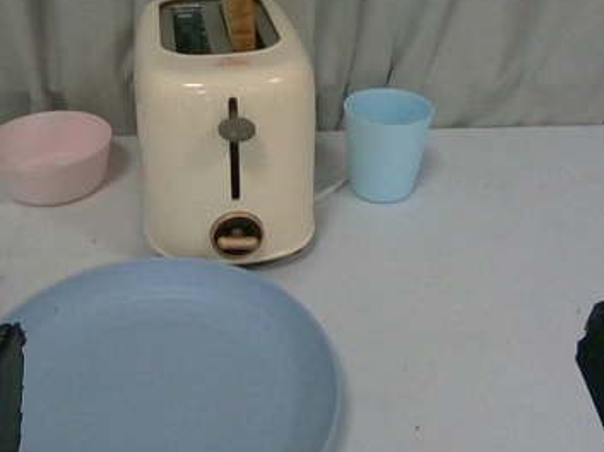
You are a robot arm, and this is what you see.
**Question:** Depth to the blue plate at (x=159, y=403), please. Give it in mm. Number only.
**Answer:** 421

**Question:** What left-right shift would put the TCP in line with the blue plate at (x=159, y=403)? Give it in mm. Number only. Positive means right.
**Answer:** -46

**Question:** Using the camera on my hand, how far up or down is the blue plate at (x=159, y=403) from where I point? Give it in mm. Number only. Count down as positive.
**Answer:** 264

